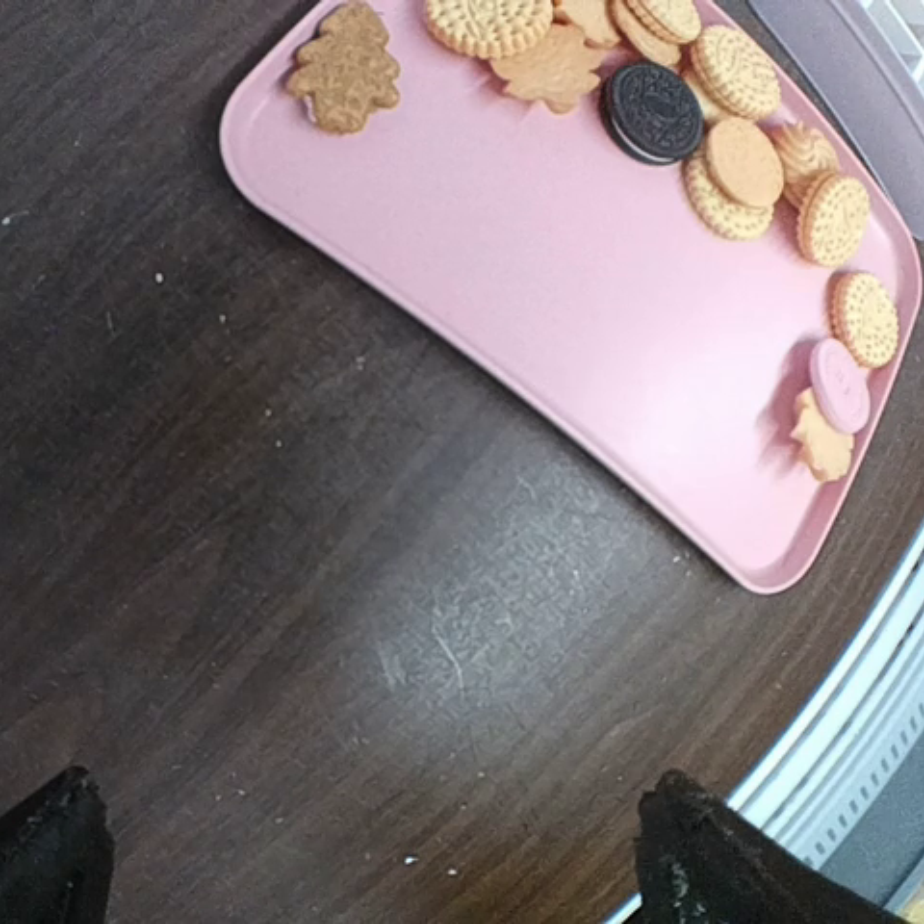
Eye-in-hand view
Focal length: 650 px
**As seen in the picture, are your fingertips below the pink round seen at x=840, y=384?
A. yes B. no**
A. yes

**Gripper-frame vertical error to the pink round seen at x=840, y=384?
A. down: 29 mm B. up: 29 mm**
B. up: 29 mm

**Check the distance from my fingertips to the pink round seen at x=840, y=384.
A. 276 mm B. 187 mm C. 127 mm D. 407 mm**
A. 276 mm

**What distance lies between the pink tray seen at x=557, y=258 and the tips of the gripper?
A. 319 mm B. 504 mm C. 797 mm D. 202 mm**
D. 202 mm

